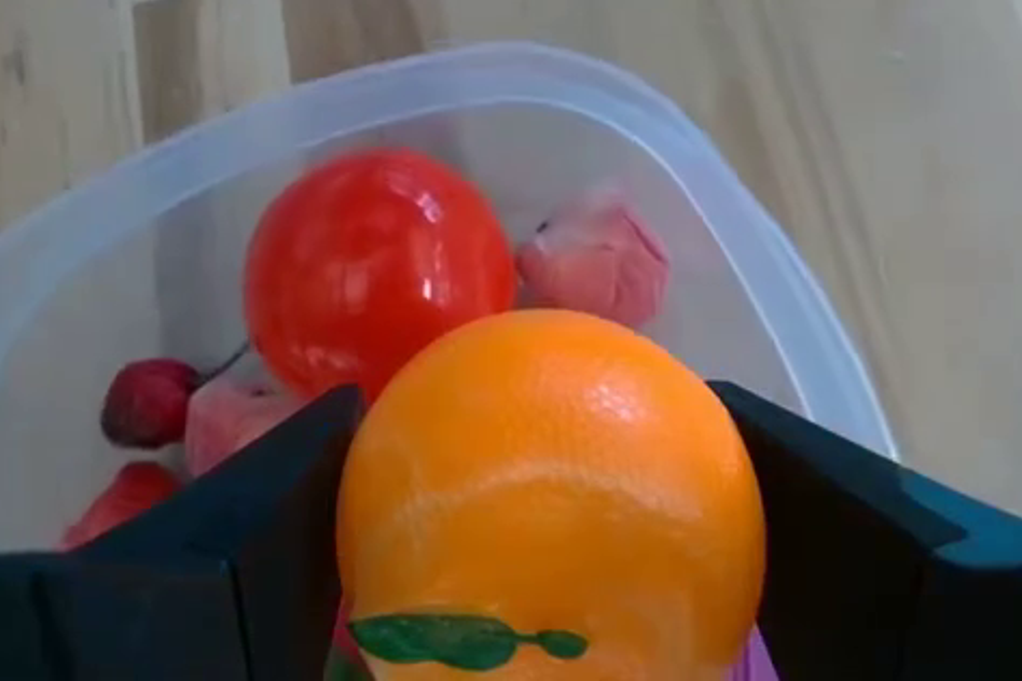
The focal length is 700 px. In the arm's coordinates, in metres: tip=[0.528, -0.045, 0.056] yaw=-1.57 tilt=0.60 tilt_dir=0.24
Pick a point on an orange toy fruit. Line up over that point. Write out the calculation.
Orange toy fruit: at (548, 488)
Where the gripper would land: (542, 416)
Gap right in the image ≈ 0.003 m
Gap up in the image ≈ -0.009 m
Image right, in the arm's axes = (cos(yaw), sin(yaw)) = (cos(-1.57), sin(-1.57)) = (0.001, -1.000)
Image up, in the arm's axes = (-sin(yaw), cos(yaw)) = (1.000, 0.001)
Move = gap right × image right + gap up × image up = 0.003 × (0.001, -1.000) + (-0.009) × (1.000, 0.001) = (-0.009, -0.003) m
Goal = tip + move = (0.528, -0.045) + (-0.009, -0.003) = (0.519, -0.048) m
Distance to move = √((-0.009)² + (-0.003)²) = 0.009 m
Lined up already (within 0.02 m)? 0.009 < 0.02, so yes
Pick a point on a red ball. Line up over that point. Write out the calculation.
Red ball: at (378, 261)
Where the gripper would land: (542, 416)
Gap right in the image ≈ -0.029 m
Gap up in the image ≈ 0.027 m
Image right, in the arm's axes = (cos(yaw), sin(yaw)) = (cos(-1.57), sin(-1.57)) = (0.001, -1.000)
Image up, in the arm's axes = (-sin(yaw), cos(yaw)) = (1.000, 0.001)
Move = gap right × image right + gap up × image up = -0.029 × (0.001, -1.000) + 0.027 × (1.000, 0.001) = (0.027, 0.029) m
Goal = tip + move = (0.528, -0.045) + (0.027, 0.029) = (0.555, -0.016) m
Distance to move = √(0.027² + 0.029²) = 0.040 m
Lined up already (within 0.02 m)? 0.040 ≥ 0.02, so no
